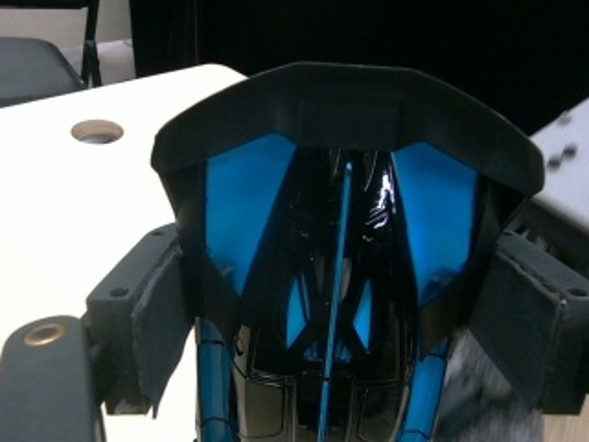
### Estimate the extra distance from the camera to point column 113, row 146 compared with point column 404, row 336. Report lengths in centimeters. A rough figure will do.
It's 31 centimetres deeper.

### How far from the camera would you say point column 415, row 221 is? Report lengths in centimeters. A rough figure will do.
It's roughly 8 centimetres from the lens.

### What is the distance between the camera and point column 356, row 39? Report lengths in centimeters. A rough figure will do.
Roughly 105 centimetres.

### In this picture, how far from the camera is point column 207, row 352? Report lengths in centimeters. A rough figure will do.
Looks like 8 centimetres.

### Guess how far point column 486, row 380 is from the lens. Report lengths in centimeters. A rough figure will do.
Estimated at 17 centimetres.

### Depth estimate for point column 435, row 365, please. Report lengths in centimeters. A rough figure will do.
Its depth is about 8 centimetres.

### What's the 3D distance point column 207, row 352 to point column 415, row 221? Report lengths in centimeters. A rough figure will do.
5 centimetres or so.

